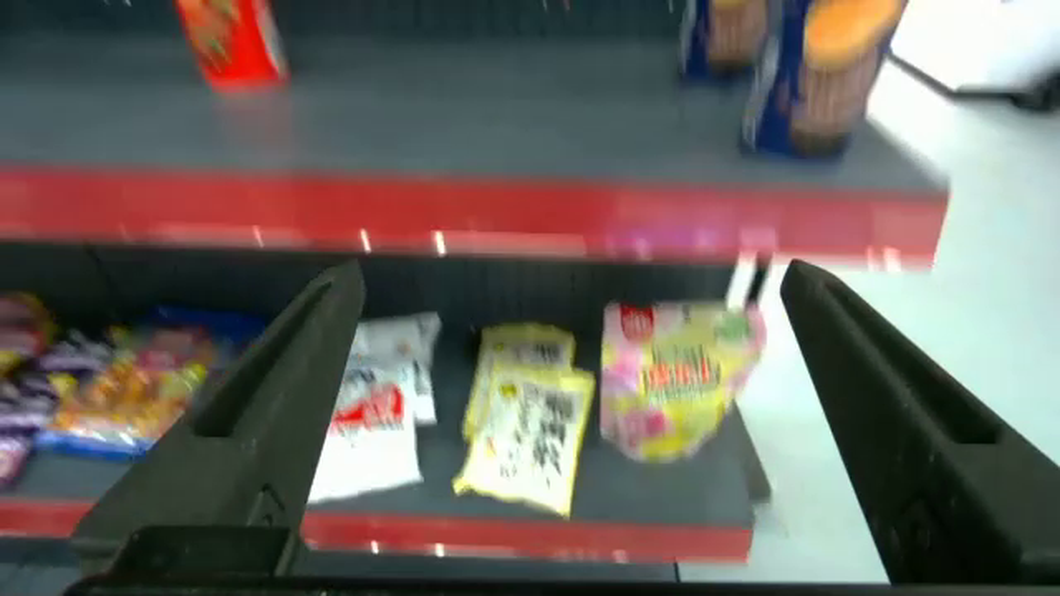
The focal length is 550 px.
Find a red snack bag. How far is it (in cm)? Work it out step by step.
Location: (229, 27)
Endpoints: (193, 51), (275, 28)
Apparent size = sqrt((275 - 193)^2 + (51 - 28)^2) = 85 px
Real size ≈ 6.5 cm
Depth = focal length * real size / apparent size = 550 * 6.5 / 85 = 42.1 cm
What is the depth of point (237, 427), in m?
0.080
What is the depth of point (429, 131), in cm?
36.8
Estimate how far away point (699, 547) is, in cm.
62.3
